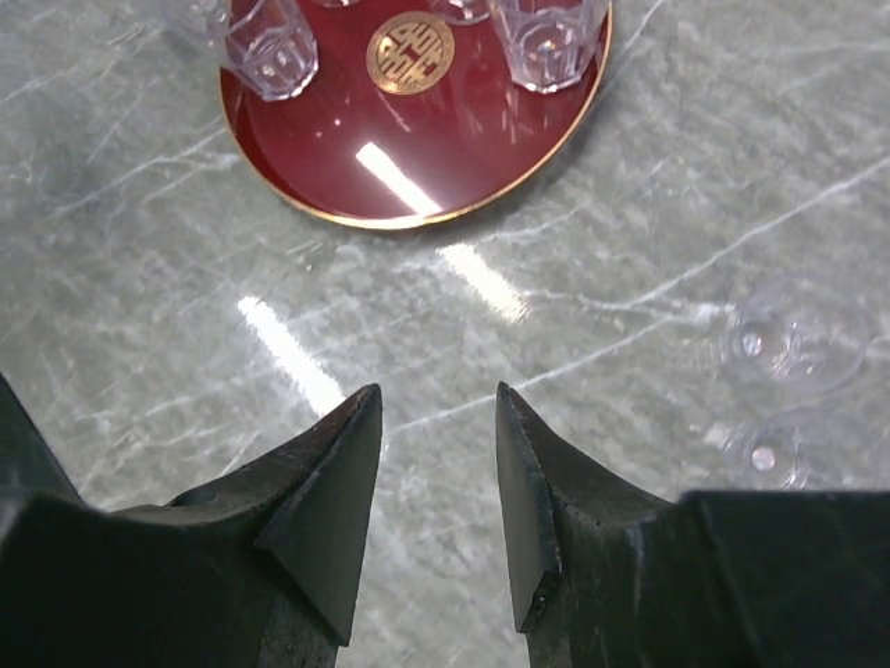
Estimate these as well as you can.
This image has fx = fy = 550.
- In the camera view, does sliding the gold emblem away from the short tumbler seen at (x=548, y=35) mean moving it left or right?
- Left
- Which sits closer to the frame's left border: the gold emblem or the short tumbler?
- The gold emblem
